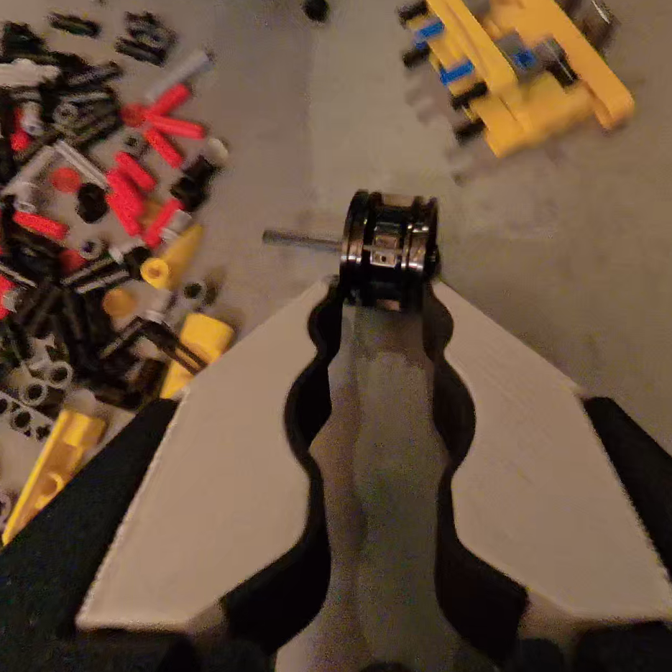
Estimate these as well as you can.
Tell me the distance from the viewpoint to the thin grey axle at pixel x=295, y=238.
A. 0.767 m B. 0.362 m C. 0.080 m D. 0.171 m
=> D.
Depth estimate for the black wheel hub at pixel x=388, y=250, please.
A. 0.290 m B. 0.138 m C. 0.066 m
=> B.
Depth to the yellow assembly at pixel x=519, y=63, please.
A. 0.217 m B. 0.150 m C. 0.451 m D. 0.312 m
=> B.
